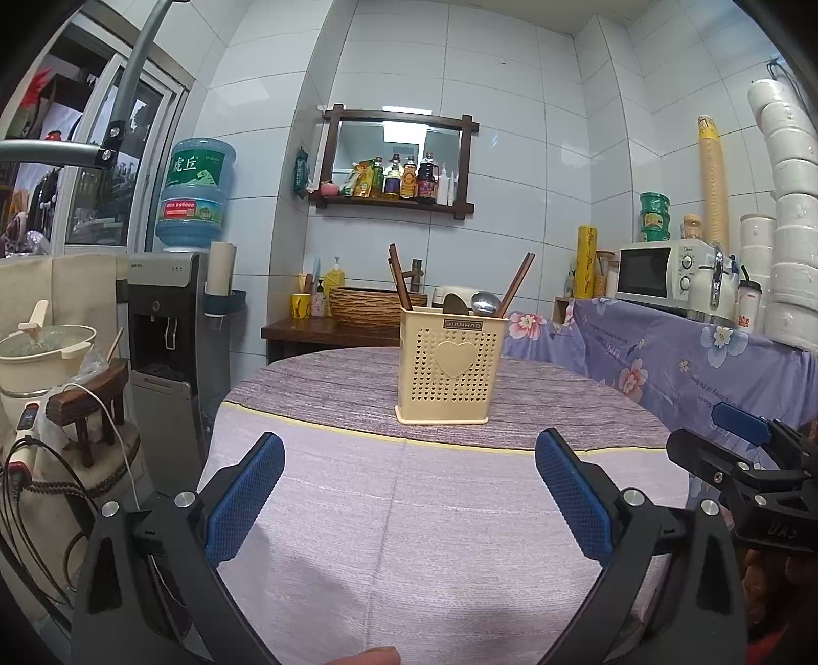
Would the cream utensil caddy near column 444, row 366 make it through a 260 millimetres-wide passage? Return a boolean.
True
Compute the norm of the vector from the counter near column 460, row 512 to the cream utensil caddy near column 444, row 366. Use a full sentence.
Measured point to point, the counter near column 460, row 512 and the cream utensil caddy near column 444, row 366 are 201 millimetres apart.
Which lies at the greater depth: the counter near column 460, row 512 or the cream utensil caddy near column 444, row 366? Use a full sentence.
Between the counter near column 460, row 512 and the cream utensil caddy near column 444, row 366, the object deeper in the scene is the cream utensil caddy.
